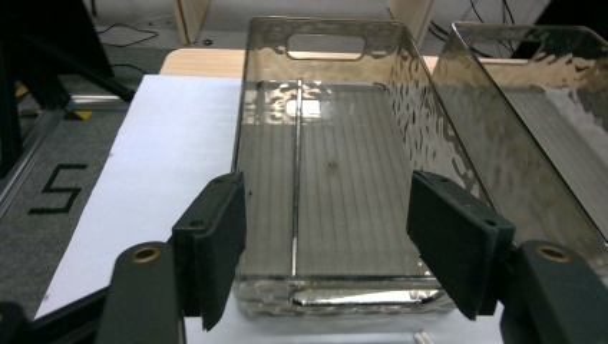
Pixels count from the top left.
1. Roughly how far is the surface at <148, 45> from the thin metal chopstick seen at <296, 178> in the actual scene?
The thin metal chopstick seen at <296, 178> lies at a distance from the surface at <148, 45> of about 167.7 cm.
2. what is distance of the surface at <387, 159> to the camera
The camera's distance to the surface at <387, 159> comes out to 29.5 cm.
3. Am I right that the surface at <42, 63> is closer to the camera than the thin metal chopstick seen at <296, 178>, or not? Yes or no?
no
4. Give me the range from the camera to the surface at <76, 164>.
The surface at <76, 164> is at a depth of 109.1 cm.
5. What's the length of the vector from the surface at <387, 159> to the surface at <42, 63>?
The distance from the surface at <387, 159> to the surface at <42, 63> is 138.9 cm.
